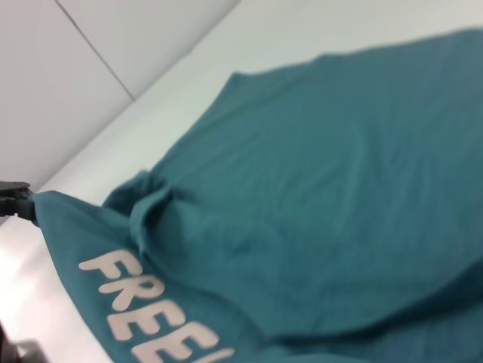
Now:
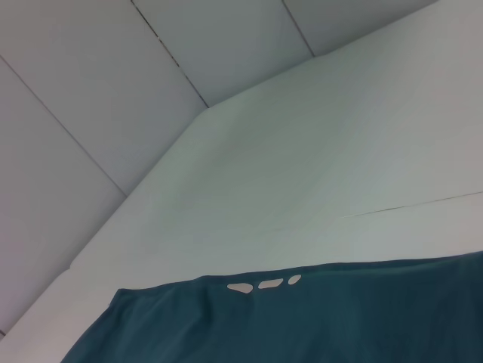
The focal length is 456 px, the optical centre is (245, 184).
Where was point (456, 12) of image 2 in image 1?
out of view
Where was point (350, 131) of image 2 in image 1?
out of view
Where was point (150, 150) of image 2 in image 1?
out of view
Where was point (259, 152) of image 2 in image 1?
out of view
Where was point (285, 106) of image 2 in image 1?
out of view
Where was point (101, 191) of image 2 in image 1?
out of view
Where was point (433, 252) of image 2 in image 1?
out of view
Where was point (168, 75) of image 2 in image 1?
out of view
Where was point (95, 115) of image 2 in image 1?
out of view
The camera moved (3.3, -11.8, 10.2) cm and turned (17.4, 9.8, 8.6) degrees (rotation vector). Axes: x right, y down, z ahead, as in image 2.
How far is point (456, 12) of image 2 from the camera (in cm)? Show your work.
Match in image 1: out of view, so can't triangulate
Estimated depth ~ 76.1 cm
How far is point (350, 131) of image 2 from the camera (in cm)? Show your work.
Match in image 1: out of view, so can't triangulate
Estimated depth ~ 65.3 cm
